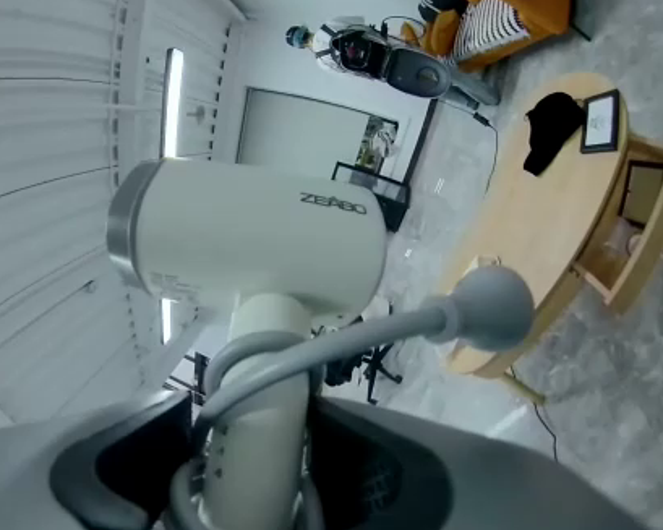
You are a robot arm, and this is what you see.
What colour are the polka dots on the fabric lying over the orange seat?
It has black and white stripes, not polka dots.
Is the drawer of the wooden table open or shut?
The drawer is open.
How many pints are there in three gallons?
There are 24 pints in three gallons.
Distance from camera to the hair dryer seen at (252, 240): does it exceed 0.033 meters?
Yes
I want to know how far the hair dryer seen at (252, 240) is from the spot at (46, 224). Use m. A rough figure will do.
2.2
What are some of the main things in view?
There is a white hair dryer with a grey cord, a wooden table, a black cloth, a framed sheet and some orange seating.
